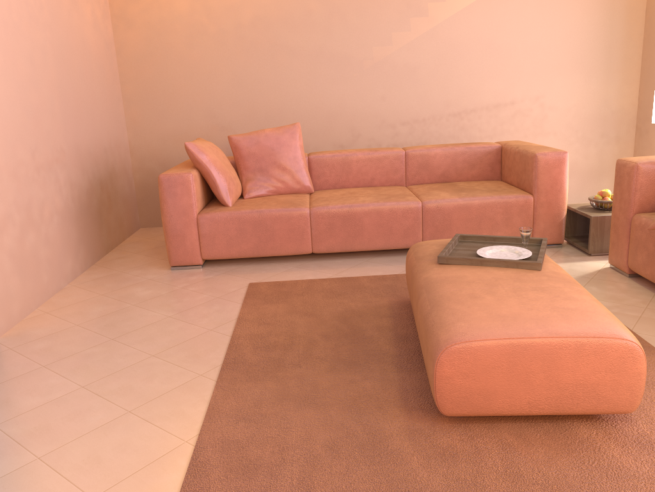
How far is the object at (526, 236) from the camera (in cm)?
268.9
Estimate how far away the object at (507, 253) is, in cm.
257.1
